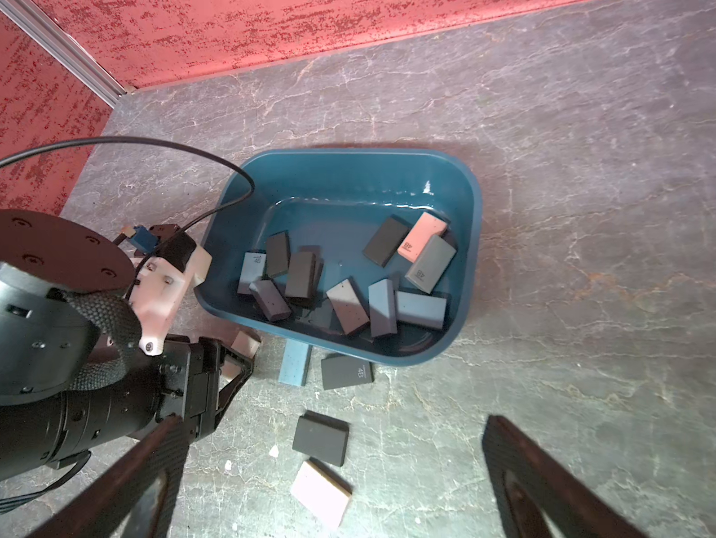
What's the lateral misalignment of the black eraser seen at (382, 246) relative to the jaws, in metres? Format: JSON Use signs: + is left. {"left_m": -0.045}
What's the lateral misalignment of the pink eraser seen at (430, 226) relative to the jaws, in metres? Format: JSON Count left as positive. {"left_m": -0.088}
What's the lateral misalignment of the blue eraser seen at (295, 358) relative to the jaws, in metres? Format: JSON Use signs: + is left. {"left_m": 0.037}
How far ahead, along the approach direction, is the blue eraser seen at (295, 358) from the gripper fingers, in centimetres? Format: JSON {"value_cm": 15.5}
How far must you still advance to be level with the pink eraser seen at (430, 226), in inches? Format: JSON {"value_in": 8.1}
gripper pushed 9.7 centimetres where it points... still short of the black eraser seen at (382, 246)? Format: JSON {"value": true}
